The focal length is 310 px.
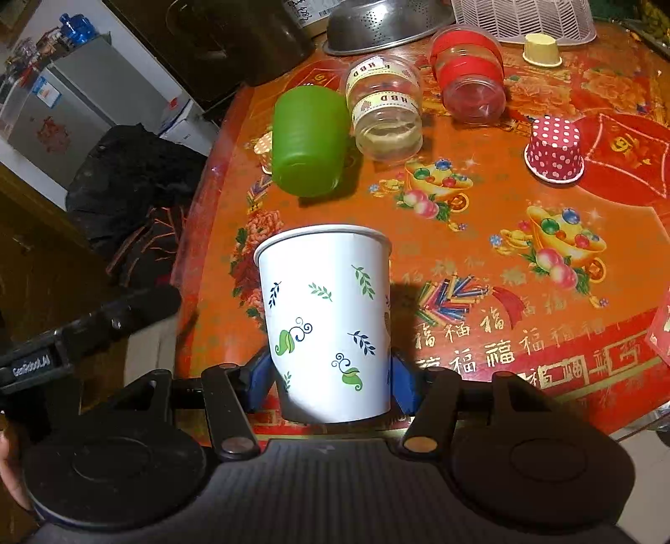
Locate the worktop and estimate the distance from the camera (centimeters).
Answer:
(545, 335), 14.1 centimeters

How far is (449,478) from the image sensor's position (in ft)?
0.152

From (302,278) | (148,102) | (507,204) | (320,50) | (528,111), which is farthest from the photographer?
(148,102)

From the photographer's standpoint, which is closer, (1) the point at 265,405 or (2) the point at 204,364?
(1) the point at 265,405

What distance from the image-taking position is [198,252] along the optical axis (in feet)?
1.033

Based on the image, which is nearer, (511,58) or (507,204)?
(507,204)

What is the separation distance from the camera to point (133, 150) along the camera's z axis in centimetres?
84.9

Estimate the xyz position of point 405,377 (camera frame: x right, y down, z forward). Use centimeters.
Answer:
(2.7, 3.6, 10.7)

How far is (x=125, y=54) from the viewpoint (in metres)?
1.079

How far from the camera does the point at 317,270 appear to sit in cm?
11.3

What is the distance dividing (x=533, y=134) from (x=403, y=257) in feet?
0.420

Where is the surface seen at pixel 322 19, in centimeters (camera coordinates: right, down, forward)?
(-2.1, -54.6, 48.3)

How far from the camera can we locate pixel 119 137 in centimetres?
81.7

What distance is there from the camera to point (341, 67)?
1.257 feet

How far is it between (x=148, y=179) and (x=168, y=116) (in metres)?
0.444

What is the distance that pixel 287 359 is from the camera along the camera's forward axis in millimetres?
114

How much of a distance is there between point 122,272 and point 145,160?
15.37 inches

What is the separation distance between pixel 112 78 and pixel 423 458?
1753 millimetres
